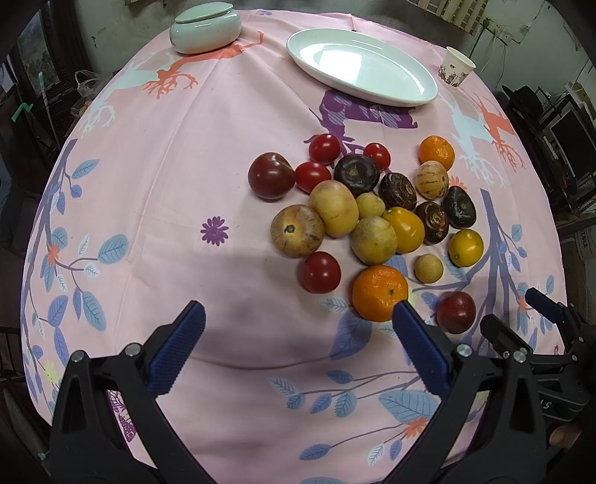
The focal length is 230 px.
Q1. So how far away from us is the surface at (x=385, y=98) in this picture in centimeters? Answer in a sentence.
A1. I'd estimate 23.3 centimeters.

Q2. Give me the range from the camera to the surface at (x=390, y=242). Use centimeters. Answer in a sentence.
A2. Its depth is about 16.5 centimeters.

Q3. Between the surface at (x=280, y=401) and the surface at (x=245, y=139), how much farther out is the latter in centimeters? Answer in a sentence.
A3. Depth difference is 7.8 centimeters.

Q4. Checking: how far is the surface at (x=415, y=337) from the surface at (x=390, y=242) in centimeters? Tell me briefly.
A4. Around 9.5 centimeters, point to point.

Q5. When you look at this picture and think about how far things are from the camera, which would you say is nearer, the surface at (x=181, y=327) or the surface at (x=406, y=242)? Answer in a sentence.
A5. That would be the surface at (x=181, y=327).

Q6. Find the distance between the surface at (x=415, y=337) and the camera. Use centimeters. Answer in a sentence.
A6. I'd say 8.0 centimeters.

Q7. Please compute the straight-line distance between the surface at (x=280, y=401) and the surface at (x=406, y=242). Use centimeters. Tell me briefly.
A7. Somewhere around 16.5 centimeters.

